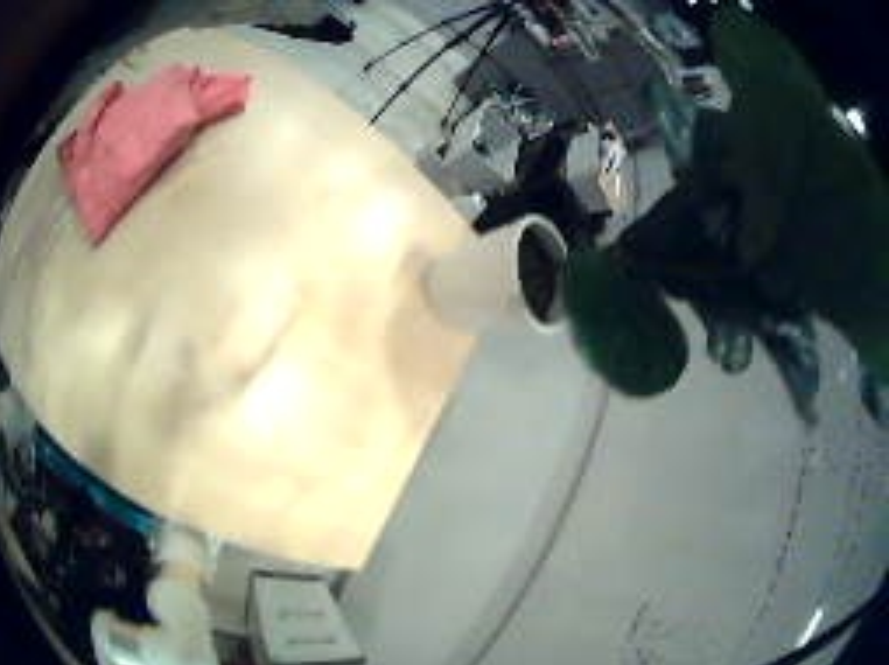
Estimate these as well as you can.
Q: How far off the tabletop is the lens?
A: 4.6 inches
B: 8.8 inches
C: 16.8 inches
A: C
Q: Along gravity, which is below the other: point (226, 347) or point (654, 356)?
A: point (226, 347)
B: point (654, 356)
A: A
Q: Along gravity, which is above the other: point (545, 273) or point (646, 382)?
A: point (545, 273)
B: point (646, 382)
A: B
